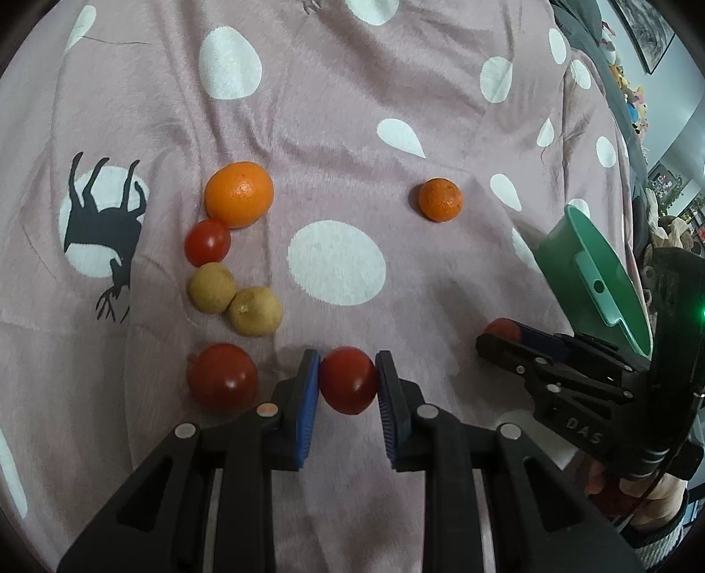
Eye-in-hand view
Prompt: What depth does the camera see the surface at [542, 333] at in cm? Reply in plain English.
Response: In this image, the depth of the surface at [542, 333] is roughly 15.7 cm.

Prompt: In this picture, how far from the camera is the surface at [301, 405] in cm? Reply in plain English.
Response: Measured from the camera, the surface at [301, 405] is 7.9 cm away.

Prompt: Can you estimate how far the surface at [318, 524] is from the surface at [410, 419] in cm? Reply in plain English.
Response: The surface at [410, 419] and the surface at [318, 524] sit about 6.7 cm from each other.

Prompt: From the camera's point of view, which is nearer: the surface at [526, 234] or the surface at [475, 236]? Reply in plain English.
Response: Weighing the surface at [526, 234] against the surface at [475, 236] for camera distance, the nearer is the surface at [475, 236].

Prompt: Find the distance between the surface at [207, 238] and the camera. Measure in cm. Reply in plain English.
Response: The surface at [207, 238] is at a depth of 13.4 cm.

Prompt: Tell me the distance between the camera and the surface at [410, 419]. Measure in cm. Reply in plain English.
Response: In camera coordinates, the surface at [410, 419] has a depth of 7.4 cm.

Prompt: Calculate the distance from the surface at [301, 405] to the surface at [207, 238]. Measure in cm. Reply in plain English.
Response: The Euclidean distance from the surface at [301, 405] to the surface at [207, 238] measures 10.5 cm.

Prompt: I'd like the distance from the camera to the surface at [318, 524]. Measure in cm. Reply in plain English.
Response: The surface at [318, 524] is at a depth of 8.1 cm.

